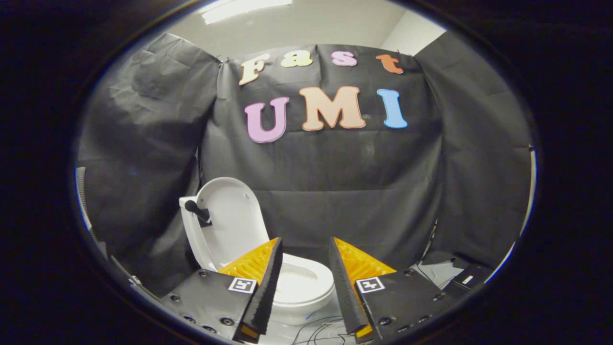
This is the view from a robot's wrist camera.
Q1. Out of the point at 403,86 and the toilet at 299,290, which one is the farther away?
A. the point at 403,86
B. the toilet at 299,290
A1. A.

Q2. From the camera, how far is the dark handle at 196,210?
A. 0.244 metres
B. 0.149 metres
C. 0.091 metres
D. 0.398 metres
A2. D.

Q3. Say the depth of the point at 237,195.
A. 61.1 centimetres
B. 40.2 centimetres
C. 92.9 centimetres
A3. A.

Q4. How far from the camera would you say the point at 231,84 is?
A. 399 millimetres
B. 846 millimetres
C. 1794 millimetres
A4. B.

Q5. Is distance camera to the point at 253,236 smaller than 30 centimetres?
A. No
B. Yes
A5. A.

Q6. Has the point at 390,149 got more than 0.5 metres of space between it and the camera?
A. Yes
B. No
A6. A.

